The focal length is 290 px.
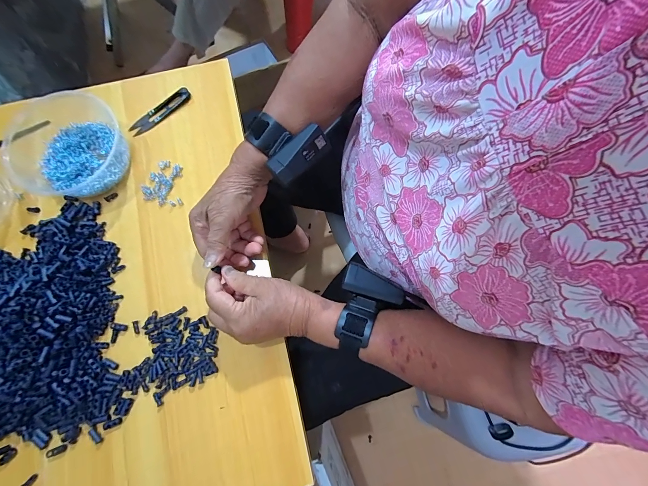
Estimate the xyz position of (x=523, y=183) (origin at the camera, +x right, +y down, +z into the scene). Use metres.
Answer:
(0.115, -0.034, 0.165)

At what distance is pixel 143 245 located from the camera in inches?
15.36

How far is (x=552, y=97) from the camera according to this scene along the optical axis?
14.4 cm

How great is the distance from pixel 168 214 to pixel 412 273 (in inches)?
13.11

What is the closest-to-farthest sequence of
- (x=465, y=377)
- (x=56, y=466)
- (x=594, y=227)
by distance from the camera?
(x=594, y=227) → (x=465, y=377) → (x=56, y=466)

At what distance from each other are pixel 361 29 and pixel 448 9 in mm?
133

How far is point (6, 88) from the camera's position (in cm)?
68.9

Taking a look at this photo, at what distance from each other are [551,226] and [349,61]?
239 millimetres

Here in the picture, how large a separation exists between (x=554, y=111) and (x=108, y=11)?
129.0 centimetres

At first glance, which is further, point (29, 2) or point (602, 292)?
point (29, 2)

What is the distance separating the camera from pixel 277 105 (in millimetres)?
311

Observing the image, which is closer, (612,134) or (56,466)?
(612,134)

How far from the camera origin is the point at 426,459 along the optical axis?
77.4cm

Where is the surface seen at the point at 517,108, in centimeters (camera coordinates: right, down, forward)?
(10.7, -7.4, 15.9)

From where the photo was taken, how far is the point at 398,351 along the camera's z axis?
279 millimetres

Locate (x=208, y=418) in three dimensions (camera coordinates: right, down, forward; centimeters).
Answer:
(-13.8, 20.9, 34.3)

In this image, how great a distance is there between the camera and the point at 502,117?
166mm

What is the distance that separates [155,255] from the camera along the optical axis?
388 millimetres

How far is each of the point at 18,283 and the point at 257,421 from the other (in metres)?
0.345

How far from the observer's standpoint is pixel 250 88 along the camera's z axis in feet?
2.492

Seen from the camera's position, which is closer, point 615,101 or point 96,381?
point 615,101

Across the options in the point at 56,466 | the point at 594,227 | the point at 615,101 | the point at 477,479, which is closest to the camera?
the point at 615,101

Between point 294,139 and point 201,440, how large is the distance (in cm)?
35.9
